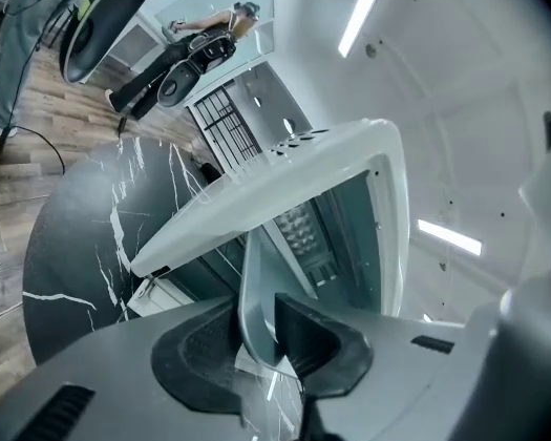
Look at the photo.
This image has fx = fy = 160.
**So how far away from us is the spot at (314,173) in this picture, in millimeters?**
around 96 millimeters

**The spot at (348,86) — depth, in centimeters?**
around 251.3 centimeters

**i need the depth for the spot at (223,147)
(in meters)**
around 3.243 meters

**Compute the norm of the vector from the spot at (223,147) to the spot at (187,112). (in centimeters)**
around 110.9 centimeters

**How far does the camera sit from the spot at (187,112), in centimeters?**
around 267.3 centimeters

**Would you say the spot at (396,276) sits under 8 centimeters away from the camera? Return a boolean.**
false

